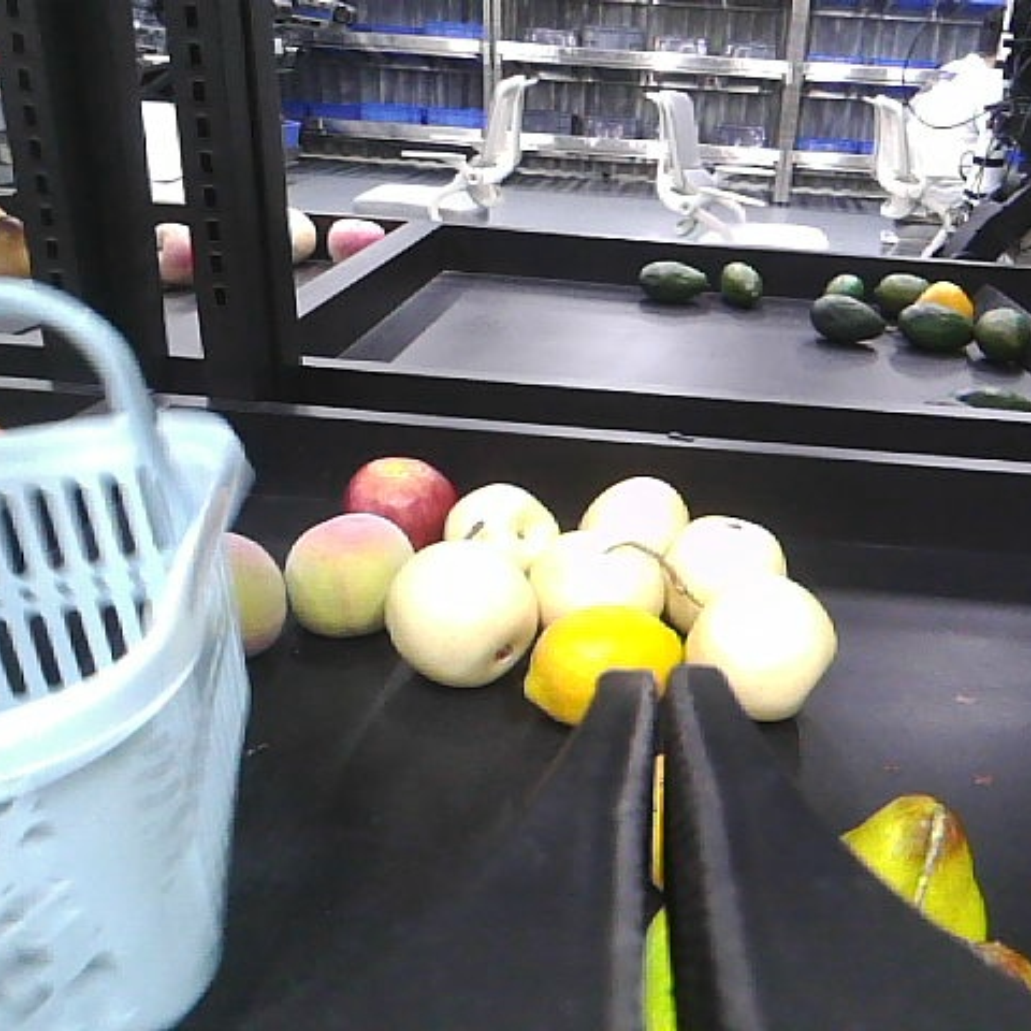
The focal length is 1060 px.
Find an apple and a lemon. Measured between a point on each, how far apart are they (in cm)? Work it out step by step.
Apple: at (460, 602), depth: about 59.1 cm
Lemon: at (600, 639), depth: about 57.5 cm
Gap in the image plane: about 8.0 cm
Depth gap = 59.1 - 57.5 = 1.6 cm
Total distance = sqrt(gap in the image plane^2 + depth gap^2) = sqrt(8.0^2 + 1.6^2) = 8.2 cm
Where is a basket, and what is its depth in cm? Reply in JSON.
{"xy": [69, 742], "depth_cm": 30.2}
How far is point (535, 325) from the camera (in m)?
1.355
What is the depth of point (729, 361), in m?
1.262
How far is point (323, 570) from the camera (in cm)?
63.8
